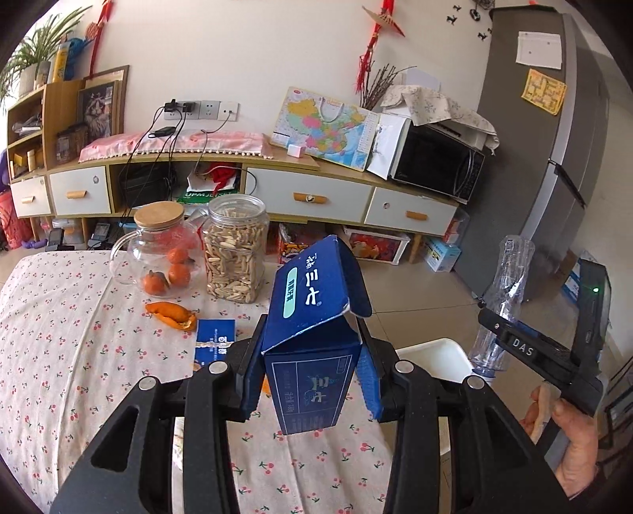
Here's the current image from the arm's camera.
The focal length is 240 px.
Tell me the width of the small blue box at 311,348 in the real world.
I'd estimate 39 mm.

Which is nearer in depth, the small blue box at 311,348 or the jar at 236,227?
It's the small blue box.

